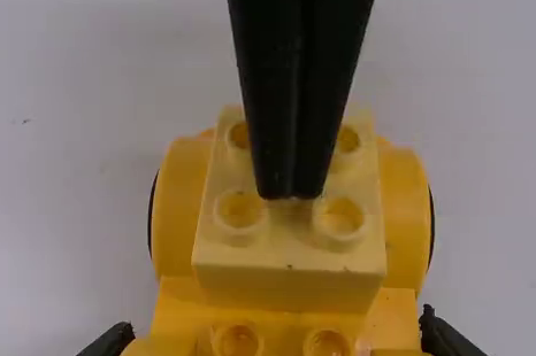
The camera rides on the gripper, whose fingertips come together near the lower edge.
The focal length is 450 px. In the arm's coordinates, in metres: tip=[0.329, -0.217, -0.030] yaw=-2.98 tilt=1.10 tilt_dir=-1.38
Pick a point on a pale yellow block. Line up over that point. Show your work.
Pale yellow block: at (289, 281)
Spot straight below the gripper: (277, 345)
Offset right in the picture: about 0.003 m
Offset up in the picture: about 0.001 m
Picture right, in the arm's axes = (cos(yaw), sin(yaw)) = (cos(-2.98), sin(-2.98)) = (-0.987, -0.161)
Picture up, in the arm's axes = (-sin(yaw), cos(yaw)) = (0.161, -0.987)
Move = offset right * picture right + offset up * picture up = 0.003 * (-0.987, -0.161) + 0.001 * (0.161, -0.987) = (-0.003, -0.001) m
Goal = tip + move = (0.329, -0.217) + (-0.003, -0.001) = (0.326, -0.218) m
Distance to move = sqrt((-0.003)^2 + (-0.001)^2) = 0.003 m
Lined up already (within 0.02 m)? 0.003 < 0.02, so yes
